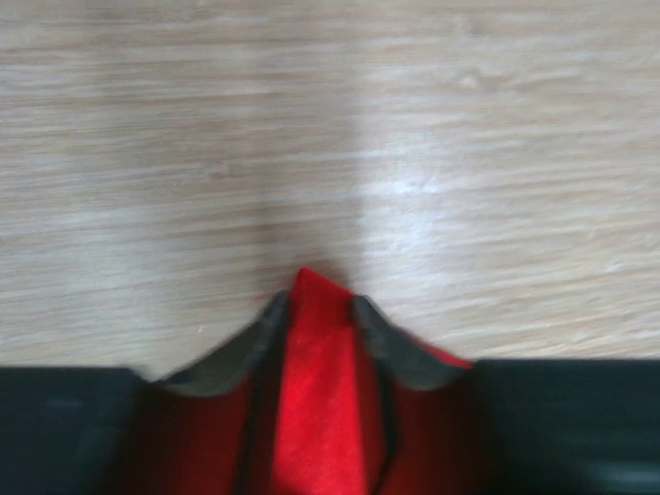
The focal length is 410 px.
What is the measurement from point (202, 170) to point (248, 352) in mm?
68

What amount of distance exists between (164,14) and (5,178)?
68 mm

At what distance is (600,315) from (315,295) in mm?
140

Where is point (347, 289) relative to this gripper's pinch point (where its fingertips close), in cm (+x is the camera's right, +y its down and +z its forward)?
(1.0, -0.3, 0.7)

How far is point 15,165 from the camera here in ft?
0.389

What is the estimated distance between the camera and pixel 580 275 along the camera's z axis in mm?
178

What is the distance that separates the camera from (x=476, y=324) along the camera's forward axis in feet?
0.577

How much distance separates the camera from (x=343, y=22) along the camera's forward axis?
0.122 m

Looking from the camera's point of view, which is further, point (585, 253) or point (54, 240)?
point (585, 253)

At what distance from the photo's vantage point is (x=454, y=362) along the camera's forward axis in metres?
0.177

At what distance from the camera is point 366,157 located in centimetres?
13.9

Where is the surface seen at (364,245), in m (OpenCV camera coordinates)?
(0.012, -0.001, 0.151)

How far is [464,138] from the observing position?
0.144m

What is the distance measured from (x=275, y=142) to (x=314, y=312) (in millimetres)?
62

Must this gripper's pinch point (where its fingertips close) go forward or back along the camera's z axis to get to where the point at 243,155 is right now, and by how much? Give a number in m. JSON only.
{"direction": "back", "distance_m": 0.019}

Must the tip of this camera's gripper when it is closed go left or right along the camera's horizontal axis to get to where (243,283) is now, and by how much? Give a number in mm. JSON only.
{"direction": "left", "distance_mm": 28}

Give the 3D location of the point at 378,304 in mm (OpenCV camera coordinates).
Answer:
(19, 22, 162)

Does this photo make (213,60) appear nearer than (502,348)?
Yes

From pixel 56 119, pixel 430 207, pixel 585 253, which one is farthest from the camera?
pixel 585 253

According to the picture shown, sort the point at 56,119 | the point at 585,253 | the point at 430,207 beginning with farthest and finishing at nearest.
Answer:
the point at 585,253 > the point at 430,207 > the point at 56,119

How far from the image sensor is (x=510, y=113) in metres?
0.144

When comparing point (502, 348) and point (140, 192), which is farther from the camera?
point (502, 348)

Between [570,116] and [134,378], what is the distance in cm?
16.7

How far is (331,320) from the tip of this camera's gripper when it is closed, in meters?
0.010

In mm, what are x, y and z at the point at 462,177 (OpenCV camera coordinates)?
(49, -27, 149)

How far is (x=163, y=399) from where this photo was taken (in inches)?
1.49

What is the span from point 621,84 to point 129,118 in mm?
171
